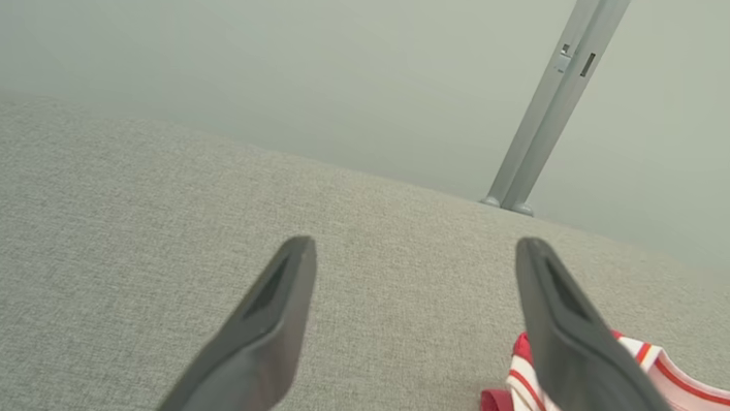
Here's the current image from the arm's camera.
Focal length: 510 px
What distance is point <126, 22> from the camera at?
The camera is 69.4 centimetres from point <126, 22>.
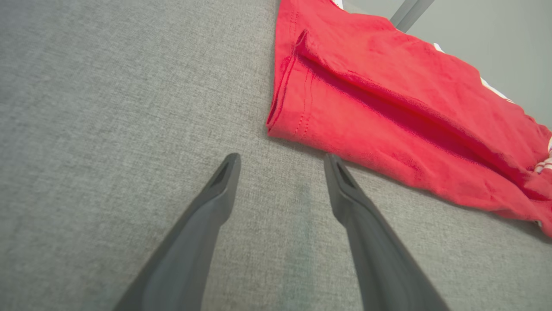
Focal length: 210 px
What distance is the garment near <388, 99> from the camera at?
The camera is 15.5 centimetres from the garment near <388, 99>.
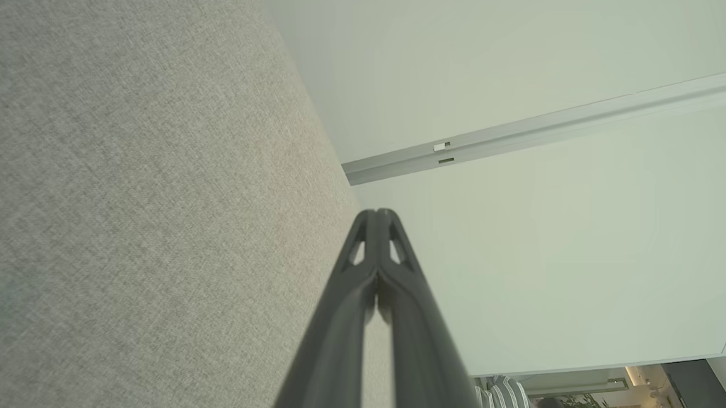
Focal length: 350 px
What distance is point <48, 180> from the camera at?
The camera is 12.9 centimetres from point <48, 180>.
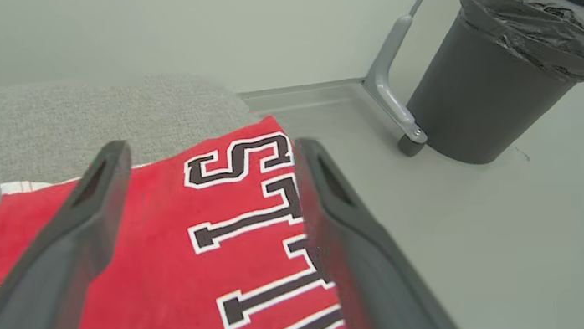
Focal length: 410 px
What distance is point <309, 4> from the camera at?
The camera is 80.2 centimetres from point <309, 4>.
